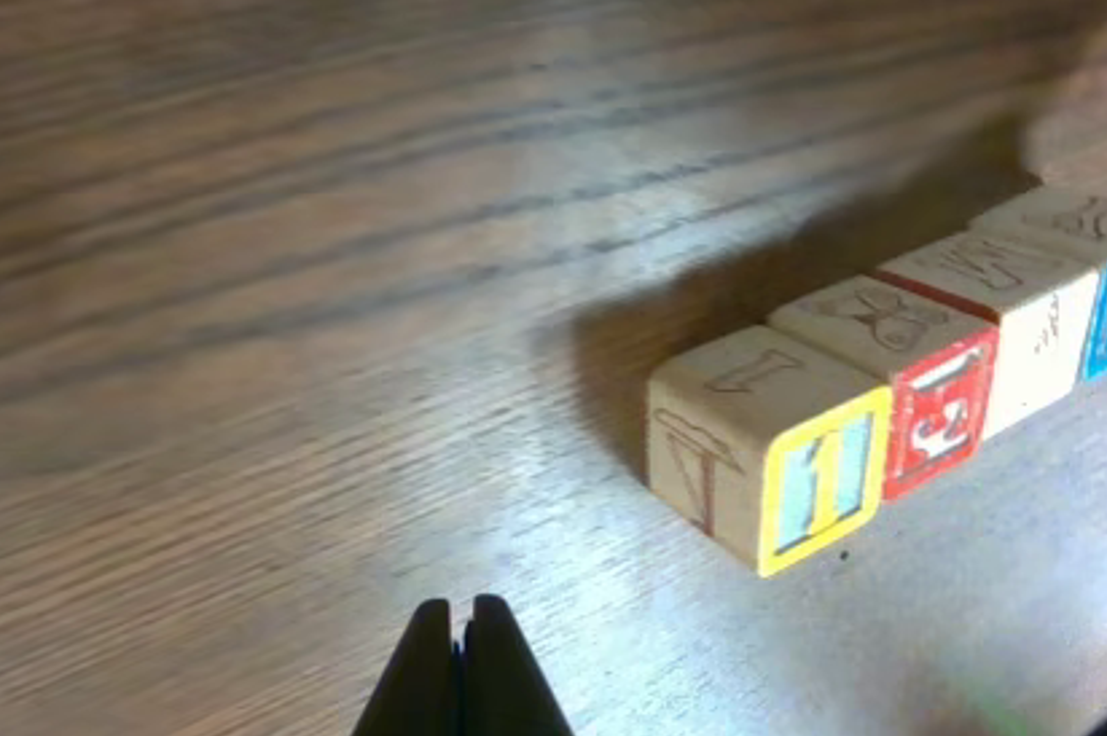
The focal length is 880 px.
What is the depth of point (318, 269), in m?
0.125
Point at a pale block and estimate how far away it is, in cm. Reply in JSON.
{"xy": [769, 415], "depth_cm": 14.7}
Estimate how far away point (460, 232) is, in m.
0.135
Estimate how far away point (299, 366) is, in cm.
12.9
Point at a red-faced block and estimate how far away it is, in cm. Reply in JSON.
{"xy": [877, 323], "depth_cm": 16.7}
